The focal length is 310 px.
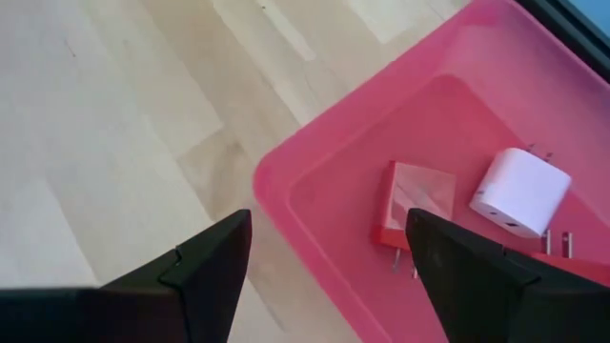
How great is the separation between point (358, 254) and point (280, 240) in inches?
2.22

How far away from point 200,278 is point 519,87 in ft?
0.764

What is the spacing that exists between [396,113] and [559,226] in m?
0.136

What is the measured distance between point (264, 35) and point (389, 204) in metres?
0.171

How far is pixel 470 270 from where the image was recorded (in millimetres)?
73

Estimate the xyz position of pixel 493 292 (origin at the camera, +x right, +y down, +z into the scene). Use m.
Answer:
(0.040, 0.026, 0.065)

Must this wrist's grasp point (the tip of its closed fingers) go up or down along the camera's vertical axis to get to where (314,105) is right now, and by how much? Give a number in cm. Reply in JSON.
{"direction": "up", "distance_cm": 7.0}

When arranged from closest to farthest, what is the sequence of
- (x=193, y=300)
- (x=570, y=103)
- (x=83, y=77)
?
(x=193, y=300) < (x=570, y=103) < (x=83, y=77)

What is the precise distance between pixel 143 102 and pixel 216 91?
61 millimetres

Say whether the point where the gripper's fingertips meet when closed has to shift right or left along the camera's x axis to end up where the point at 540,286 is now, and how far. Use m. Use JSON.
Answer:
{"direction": "right", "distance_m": 0.033}

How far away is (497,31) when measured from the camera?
193mm

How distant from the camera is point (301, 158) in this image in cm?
21.5

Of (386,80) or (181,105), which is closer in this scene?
(386,80)

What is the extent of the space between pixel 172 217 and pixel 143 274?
0.182 meters

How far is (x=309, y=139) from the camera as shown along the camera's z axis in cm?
18.4

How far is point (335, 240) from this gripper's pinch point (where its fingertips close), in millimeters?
117

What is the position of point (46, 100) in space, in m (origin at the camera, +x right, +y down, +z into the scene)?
(-0.216, -0.059, 0.257)

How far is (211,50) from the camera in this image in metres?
0.258

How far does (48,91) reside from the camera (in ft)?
0.849

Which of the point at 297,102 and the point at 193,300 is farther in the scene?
the point at 297,102

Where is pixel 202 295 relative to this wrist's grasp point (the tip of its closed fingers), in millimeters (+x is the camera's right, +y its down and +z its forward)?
(-33, 9, -41)

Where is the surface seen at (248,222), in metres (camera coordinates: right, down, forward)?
(-0.018, 0.017, 0.101)

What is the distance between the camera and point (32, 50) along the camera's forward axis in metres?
0.267

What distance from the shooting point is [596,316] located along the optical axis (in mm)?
45

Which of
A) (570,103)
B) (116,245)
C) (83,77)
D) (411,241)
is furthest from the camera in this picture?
(83,77)

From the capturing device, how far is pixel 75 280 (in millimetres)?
226

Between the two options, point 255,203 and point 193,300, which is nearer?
point 193,300
